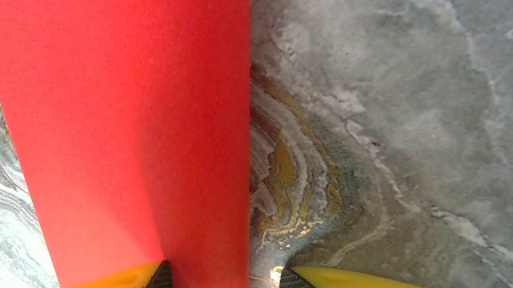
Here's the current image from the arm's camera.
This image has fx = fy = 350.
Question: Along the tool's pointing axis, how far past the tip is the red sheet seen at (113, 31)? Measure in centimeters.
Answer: 0.9 centimetres

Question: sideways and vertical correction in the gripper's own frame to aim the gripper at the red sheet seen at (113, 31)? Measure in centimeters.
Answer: 2.6 centimetres to the left, then 6.2 centimetres up

